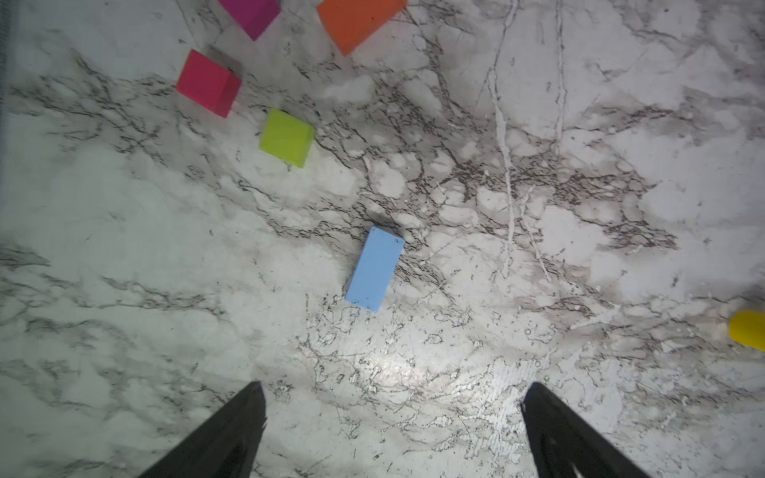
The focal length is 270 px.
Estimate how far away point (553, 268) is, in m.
0.232
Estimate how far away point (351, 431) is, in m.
0.244
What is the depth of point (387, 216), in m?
0.222
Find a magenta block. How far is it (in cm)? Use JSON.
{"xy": [248, 18], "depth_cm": 18.8}
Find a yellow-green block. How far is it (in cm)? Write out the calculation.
Location: (288, 135)
Edge pixels: (265, 128), (309, 147)
Apparent size = √((309 − 265)² + (147 − 128)²) = 48 px
Real size ≈ 3.3 cm
Depth = focal length × real size ÷ apparent size = 270 × 3.3 ÷ 48 = 18.6 cm
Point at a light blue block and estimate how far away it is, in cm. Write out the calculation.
Location: (383, 246)
Edge pixels: (360, 306), (389, 233)
Apparent size = √((389 − 360)² + (306 − 233)²) = 79 px
Real size ≈ 6.0 cm
Depth = focal length × real size ÷ apparent size = 270 × 6.0 ÷ 79 = 20.5 cm
